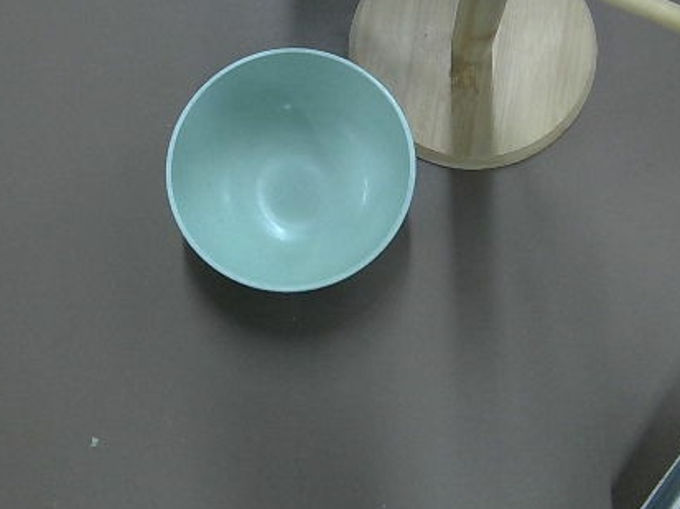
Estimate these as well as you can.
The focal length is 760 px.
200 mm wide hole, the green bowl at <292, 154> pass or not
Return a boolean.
true
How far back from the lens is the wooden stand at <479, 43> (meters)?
0.434 m
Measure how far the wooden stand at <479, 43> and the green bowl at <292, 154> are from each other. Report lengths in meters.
0.129 m
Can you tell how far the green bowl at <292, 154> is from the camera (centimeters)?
46.4 cm
